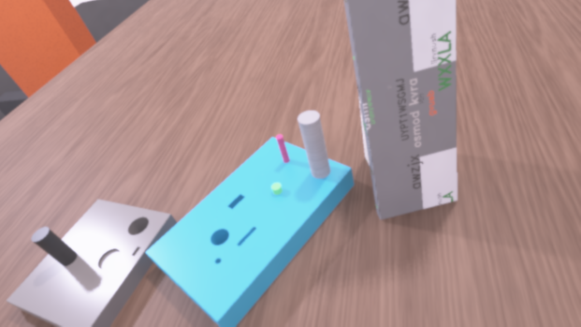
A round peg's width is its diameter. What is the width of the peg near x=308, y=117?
About 1.9 cm
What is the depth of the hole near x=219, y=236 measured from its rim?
About 1.8 cm
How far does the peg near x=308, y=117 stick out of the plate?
About 6.6 cm
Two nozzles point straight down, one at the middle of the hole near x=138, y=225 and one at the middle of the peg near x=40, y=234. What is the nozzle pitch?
About 7.0 cm
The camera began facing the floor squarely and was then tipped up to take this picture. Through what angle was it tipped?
About 48°
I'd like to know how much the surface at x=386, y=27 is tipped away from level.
About 79°
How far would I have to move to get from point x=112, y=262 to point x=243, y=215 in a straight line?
About 13.2 cm
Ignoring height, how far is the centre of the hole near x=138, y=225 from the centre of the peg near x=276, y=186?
About 14.6 cm
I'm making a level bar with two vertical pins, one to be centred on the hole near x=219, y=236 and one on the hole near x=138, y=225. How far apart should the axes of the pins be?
About 9.9 cm
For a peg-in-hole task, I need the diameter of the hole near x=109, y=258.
About 2.2 cm
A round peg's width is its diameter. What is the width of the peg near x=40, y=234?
About 1.6 cm
